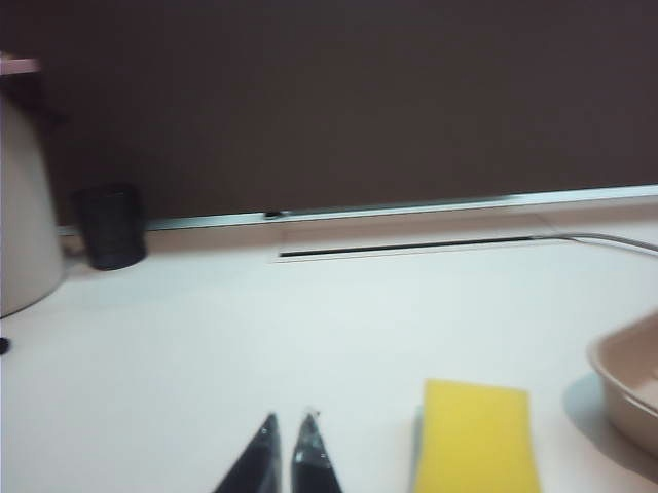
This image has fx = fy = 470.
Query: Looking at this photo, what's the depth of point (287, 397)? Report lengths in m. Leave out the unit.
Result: 0.37
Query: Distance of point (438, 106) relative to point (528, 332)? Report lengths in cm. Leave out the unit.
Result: 36
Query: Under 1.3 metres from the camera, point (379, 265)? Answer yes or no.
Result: yes
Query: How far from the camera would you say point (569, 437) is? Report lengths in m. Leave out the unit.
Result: 0.31
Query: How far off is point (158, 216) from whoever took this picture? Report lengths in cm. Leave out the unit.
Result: 72
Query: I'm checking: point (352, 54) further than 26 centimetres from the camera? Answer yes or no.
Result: yes
